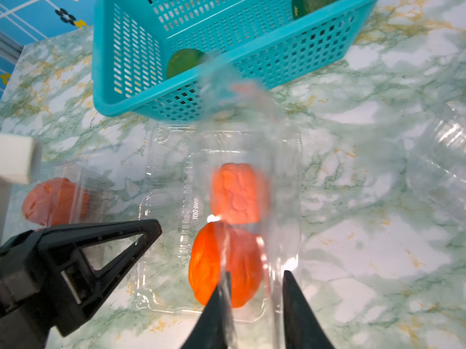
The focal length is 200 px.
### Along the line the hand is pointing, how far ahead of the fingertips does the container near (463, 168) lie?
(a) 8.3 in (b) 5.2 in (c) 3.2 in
b

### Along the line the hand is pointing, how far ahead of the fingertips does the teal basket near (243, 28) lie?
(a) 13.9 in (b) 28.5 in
a

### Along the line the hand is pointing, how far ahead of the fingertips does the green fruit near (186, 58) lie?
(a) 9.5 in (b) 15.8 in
a

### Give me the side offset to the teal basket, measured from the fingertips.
0.6 in to the left

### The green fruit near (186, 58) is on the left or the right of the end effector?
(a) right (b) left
b

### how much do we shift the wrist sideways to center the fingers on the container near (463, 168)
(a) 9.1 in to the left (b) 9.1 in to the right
b

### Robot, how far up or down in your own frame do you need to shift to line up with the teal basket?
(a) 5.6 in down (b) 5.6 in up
b

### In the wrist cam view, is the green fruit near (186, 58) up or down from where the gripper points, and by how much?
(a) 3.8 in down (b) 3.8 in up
b

